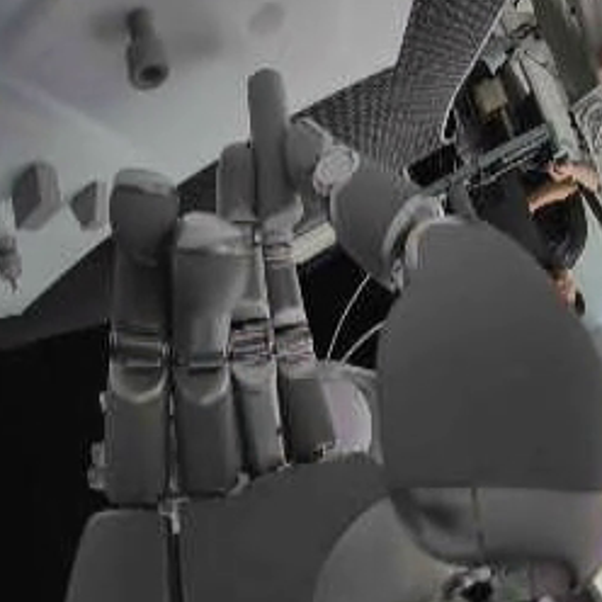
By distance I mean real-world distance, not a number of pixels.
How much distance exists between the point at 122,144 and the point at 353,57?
0.139 meters

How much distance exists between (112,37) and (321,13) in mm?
92

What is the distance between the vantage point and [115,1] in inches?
3.03

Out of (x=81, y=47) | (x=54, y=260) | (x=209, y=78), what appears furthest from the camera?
(x=54, y=260)

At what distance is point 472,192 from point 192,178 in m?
1.209

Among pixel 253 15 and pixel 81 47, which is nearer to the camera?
pixel 81 47

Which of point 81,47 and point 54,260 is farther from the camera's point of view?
point 54,260

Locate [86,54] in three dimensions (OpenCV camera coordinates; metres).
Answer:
(-0.078, -0.066, 0.089)

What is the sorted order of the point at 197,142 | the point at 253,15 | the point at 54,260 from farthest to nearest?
the point at 54,260, the point at 197,142, the point at 253,15

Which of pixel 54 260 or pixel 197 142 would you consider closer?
pixel 197 142

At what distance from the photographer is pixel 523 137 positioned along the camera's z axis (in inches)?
37.03

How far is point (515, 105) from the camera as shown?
1.114m

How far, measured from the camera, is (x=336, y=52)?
16.3 centimetres

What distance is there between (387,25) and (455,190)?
1.061m

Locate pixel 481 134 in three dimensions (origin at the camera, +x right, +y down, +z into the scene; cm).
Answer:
(77.4, -57.3, 118.3)

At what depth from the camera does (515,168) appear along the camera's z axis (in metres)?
1.095

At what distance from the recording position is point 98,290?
14.11 inches

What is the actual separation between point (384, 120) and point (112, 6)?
284mm

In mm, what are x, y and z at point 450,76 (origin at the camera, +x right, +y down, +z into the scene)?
(145, -179, 268)

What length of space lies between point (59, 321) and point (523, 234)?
4.420ft

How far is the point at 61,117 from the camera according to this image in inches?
4.24

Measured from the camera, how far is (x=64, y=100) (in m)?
0.101

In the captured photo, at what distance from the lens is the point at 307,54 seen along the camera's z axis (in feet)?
0.508
